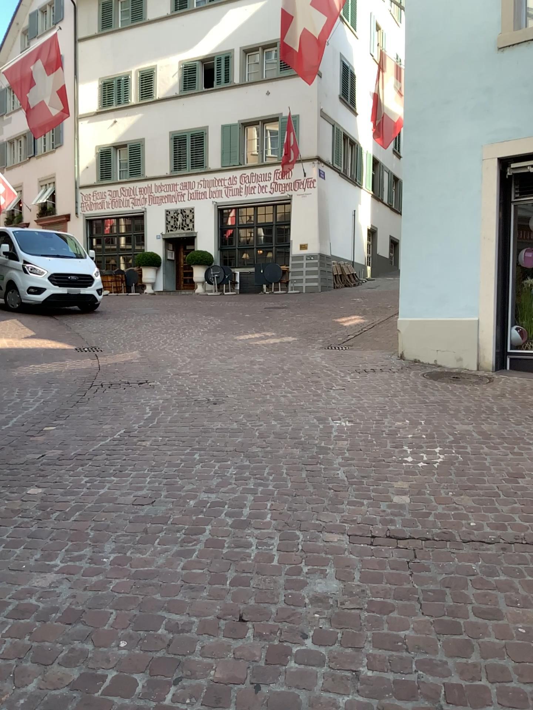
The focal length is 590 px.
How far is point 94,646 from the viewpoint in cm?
207

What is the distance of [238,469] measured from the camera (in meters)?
3.75

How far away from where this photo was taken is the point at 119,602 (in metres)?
2.32

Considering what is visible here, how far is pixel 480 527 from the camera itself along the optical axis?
2834 millimetres

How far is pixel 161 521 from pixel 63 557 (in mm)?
513

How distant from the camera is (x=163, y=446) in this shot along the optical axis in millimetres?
4215

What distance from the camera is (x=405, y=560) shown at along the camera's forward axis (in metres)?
2.56

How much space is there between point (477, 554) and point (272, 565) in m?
0.90

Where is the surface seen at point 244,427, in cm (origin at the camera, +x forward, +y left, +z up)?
(463, 18, -58)

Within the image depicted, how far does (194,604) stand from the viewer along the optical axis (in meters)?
2.28

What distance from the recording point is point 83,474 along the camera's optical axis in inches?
146

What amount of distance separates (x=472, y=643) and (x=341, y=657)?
45 cm

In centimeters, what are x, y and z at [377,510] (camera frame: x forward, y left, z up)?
(306, -57, -82)

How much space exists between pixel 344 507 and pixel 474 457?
1159 mm

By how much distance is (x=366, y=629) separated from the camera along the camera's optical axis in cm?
211

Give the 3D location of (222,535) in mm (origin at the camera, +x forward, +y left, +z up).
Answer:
(2850, 220, -880)
